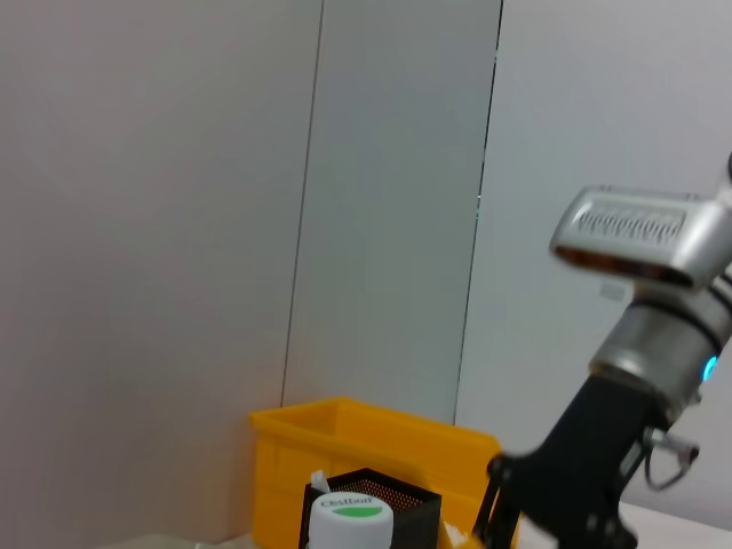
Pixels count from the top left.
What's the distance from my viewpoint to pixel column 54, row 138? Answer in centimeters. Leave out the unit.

45.7

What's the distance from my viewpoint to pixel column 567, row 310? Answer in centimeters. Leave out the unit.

95.2

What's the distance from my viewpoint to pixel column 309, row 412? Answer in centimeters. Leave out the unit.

69.1

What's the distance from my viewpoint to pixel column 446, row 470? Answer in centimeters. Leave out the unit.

66.6

